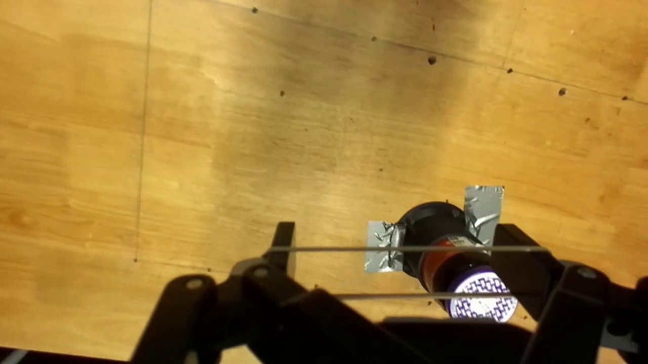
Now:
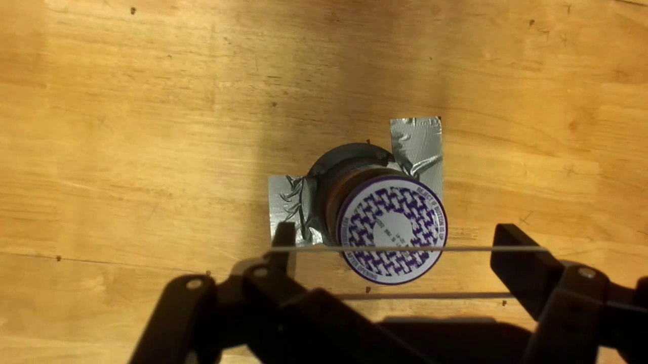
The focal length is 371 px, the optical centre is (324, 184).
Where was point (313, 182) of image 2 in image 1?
[403, 229]
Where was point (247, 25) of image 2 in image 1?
[368, 109]
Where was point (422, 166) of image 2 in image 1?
[484, 220]
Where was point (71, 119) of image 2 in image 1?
[227, 171]
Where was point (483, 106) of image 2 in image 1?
[537, 180]
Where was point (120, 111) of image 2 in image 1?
[264, 168]
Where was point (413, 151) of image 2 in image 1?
[479, 209]
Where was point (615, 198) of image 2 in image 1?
[622, 251]
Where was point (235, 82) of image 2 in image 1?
[353, 151]
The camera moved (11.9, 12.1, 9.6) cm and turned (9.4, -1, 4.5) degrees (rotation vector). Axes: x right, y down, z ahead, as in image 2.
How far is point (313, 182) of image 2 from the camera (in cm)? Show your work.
In image 1: (403, 229)
Lens distortion: small
Without the rotation = (403, 229) rotated by (-9.4, 1, -4.5) degrees = (418, 286)
Disparity in x = 418 - 313 = 105 px
Pixels from centre = 418 - 324 = 94 px
Depth = (focal length × move right - pixels from centre × move ahead) / disparity = (371 × 11.9 - 94 × 9.6) / 105 = (4414.9 - 902.4) / 105 = 3512.5 / 105 = 33.5 cm
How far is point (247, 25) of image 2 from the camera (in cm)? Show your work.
In image 1: (368, 109)
Lens distortion: small
Without the rotation = (368, 109) rotated by (-9.4, 1, -4.5) degrees = (370, 167)
Disparity in y = 167 - 25 = 142 px
Pixels from centre = 167 - 184 = -17 px
Depth = (focal length × move down - pixels from centre × move ahead) / disparity = (371 × 12.1 - (-17) × 9.6) / 142 = (4489.1 - (-163.2)) / 142 = 4652.3 / 142 = 32.8 cm
